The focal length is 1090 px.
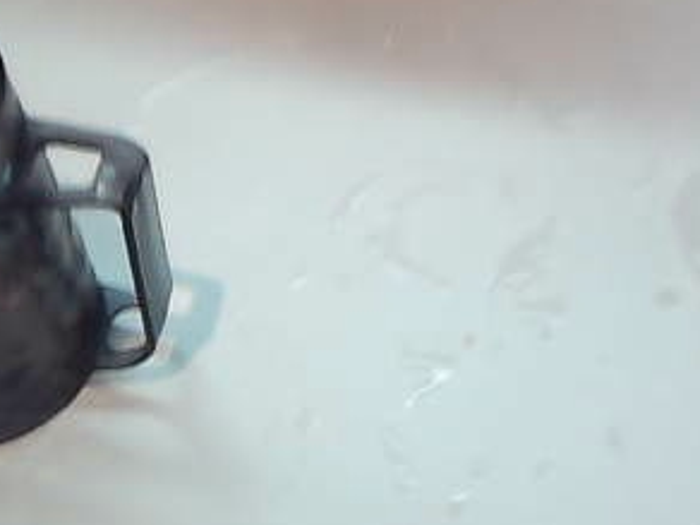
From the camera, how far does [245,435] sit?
0.925 ft

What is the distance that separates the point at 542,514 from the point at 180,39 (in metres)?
0.20

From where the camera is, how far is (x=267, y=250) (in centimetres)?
31.7

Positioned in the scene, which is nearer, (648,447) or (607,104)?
(648,447)

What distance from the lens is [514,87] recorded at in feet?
1.14

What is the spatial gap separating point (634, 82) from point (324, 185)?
99 millimetres

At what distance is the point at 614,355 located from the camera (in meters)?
0.29

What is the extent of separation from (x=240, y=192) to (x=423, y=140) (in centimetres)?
5.8

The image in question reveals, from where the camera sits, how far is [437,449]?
276mm

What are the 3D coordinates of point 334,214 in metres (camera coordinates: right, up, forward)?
(-0.005, 0.014, 0.323)

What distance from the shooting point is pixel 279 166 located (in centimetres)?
33.6

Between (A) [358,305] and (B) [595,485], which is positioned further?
(A) [358,305]

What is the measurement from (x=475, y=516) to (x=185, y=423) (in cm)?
7.7

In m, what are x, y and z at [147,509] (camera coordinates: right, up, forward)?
(-0.051, -0.062, 0.271)

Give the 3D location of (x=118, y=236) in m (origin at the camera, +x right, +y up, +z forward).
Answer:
(-0.070, 0.008, 0.325)

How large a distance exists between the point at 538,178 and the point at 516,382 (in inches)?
2.70

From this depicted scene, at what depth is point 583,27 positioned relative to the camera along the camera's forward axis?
36.0 cm

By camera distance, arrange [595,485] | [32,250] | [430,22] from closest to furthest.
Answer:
[32,250] < [595,485] < [430,22]

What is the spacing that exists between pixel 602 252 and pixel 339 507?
102 mm

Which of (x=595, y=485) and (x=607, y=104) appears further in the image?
(x=607, y=104)

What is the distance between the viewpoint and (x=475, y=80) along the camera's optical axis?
0.35m

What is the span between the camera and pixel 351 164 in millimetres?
334

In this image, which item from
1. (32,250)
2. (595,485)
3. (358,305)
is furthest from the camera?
(358,305)
